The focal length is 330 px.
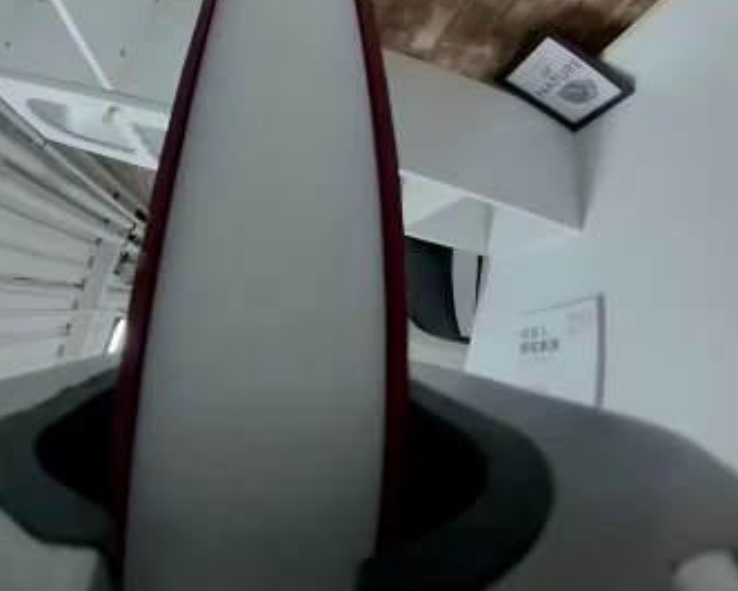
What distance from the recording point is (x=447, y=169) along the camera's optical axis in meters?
0.510

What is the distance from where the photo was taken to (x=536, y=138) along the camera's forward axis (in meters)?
0.582

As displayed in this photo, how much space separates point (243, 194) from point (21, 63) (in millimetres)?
659

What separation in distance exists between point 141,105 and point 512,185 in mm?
607

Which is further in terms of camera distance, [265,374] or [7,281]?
[7,281]

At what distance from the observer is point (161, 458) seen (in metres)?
0.070

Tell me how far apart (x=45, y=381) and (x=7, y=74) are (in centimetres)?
65.7

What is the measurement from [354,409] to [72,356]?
3691mm

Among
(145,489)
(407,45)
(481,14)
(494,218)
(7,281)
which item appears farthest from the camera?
(7,281)

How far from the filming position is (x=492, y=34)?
0.513 meters

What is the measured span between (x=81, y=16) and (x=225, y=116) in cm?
40.0

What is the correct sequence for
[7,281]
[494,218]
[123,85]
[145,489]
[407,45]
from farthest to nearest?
[7,281], [494,218], [407,45], [123,85], [145,489]

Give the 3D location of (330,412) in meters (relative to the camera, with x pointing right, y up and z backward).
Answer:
(-0.008, -0.028, -0.083)

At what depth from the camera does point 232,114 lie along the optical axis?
0.078 m

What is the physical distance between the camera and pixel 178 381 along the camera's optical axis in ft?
0.235

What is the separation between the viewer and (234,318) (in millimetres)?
77

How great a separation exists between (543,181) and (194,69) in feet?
2.074

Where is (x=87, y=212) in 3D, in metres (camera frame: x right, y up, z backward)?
(-1.906, 0.474, -1.729)

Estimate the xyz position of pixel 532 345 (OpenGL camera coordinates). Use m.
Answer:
(0.304, -0.101, -0.663)

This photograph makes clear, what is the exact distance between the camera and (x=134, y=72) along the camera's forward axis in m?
0.344

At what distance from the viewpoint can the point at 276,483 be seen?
78mm

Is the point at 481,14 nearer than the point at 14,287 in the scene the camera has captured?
Yes

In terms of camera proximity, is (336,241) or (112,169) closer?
(336,241)
